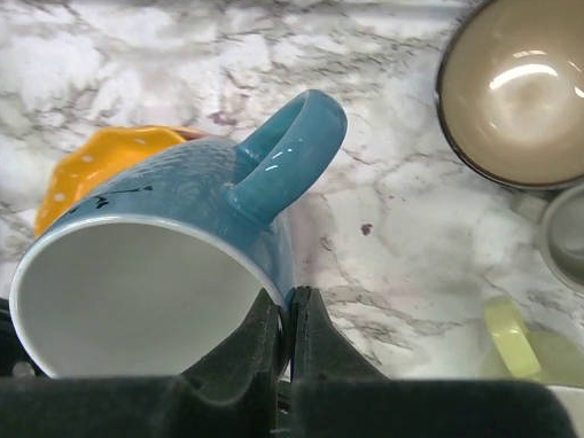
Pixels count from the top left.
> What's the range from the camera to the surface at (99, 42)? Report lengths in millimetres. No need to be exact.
About 406 mm.
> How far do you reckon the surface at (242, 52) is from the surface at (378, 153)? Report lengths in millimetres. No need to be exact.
About 134 mm.
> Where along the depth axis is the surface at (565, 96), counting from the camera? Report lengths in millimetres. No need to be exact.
About 273 mm.
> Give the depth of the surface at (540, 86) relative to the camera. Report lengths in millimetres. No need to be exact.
About 281 mm.
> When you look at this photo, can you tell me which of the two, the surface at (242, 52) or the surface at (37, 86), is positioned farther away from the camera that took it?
The surface at (37, 86).
